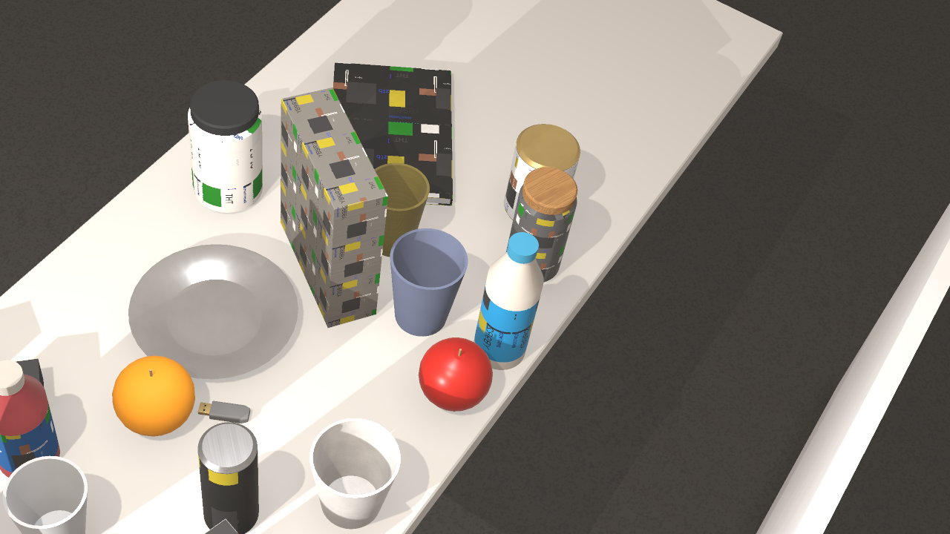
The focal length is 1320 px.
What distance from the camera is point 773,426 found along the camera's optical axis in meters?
2.193

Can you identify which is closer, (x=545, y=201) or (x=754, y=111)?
(x=545, y=201)

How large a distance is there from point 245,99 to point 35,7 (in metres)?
1.350

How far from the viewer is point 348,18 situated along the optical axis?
5.736 ft

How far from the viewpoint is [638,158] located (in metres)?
1.654

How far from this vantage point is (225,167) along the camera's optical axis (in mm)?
1454

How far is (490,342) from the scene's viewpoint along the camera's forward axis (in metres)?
1.398

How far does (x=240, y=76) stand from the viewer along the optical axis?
254.6cm

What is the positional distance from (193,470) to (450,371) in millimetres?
275

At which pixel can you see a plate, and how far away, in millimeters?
[214, 310], 1431 millimeters

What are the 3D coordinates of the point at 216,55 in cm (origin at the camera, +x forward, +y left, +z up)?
(257.3, 50.4, 41.3)

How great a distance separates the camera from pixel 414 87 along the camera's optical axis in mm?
1665

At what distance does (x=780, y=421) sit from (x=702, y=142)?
68.4 cm

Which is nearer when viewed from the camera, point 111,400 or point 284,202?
point 111,400

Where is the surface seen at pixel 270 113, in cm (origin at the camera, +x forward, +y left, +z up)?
(162.6, 25.2, 18.9)

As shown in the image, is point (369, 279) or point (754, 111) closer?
point (369, 279)

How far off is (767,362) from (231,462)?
131.3 centimetres

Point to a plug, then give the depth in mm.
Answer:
[225, 411], 1349 mm

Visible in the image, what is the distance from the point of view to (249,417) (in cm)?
135.9
